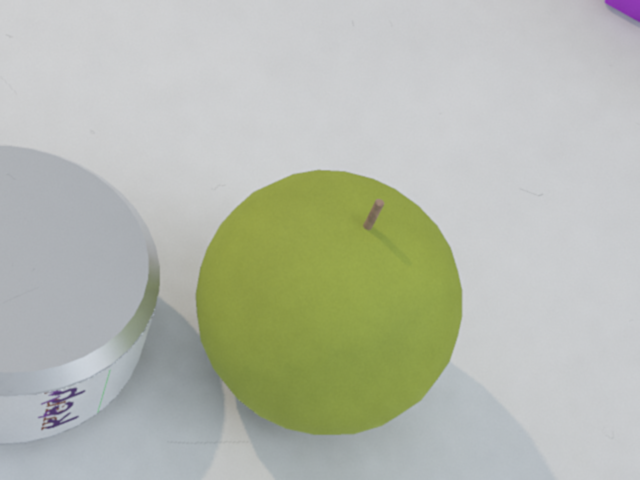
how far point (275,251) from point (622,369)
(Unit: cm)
15.7
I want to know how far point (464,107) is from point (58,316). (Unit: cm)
21.3
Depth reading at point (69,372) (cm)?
30.8
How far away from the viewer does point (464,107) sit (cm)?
47.0
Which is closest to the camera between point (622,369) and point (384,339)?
point (384,339)
